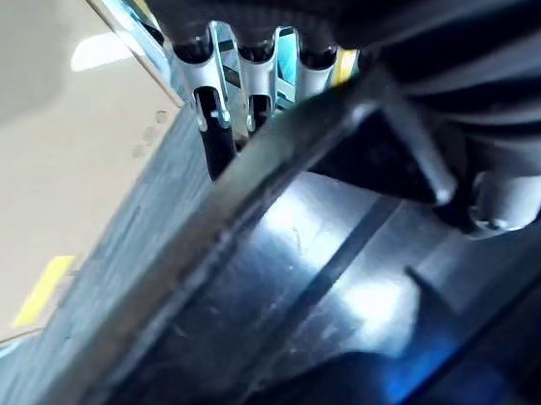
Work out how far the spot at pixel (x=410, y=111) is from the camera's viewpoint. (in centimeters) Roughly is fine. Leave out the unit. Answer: 7
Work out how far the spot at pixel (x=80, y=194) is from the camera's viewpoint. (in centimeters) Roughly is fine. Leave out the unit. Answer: 36
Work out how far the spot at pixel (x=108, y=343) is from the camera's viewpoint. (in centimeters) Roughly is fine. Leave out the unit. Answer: 7
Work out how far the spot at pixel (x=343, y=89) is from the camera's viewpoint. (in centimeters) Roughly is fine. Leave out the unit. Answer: 7
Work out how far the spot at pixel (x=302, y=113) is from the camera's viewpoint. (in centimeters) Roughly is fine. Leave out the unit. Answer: 7
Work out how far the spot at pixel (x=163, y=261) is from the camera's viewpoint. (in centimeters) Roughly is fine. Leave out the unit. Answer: 8
